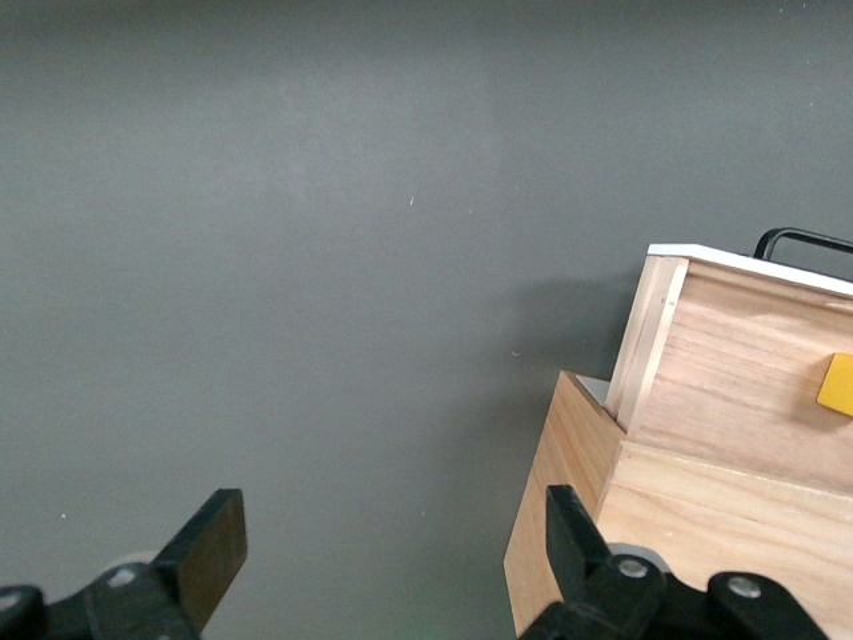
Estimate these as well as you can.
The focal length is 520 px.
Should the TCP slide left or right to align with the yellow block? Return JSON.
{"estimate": "right"}
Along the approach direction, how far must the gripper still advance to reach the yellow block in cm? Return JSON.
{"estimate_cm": 27.2}
